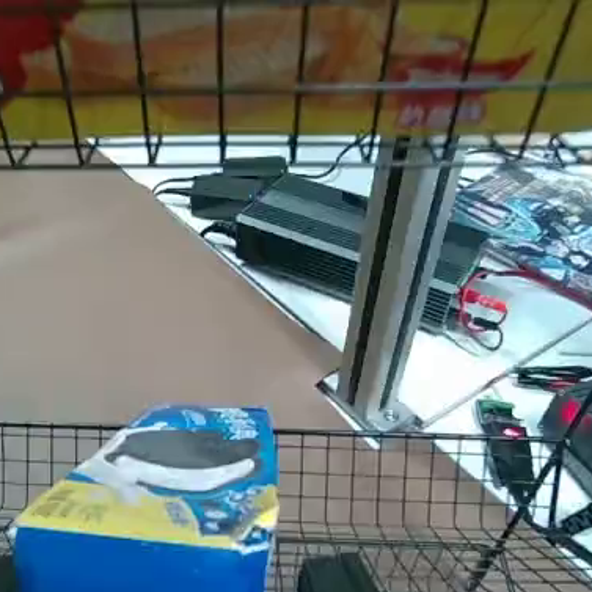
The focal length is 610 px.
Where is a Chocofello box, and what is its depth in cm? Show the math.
Location: (143, 550)
Opposite edges: (18, 570), (264, 582)
Span in the image = sqrt((264 - 18)^2 + (582 - 570)^2) = 246 px
Physical span ≈ 5.0 cm
Distance = focal length * physical span / span in the image = 610 * 5.0 / 246 = 12.4 cm
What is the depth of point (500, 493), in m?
0.48
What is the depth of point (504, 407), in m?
0.52
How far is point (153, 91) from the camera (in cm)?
9.8
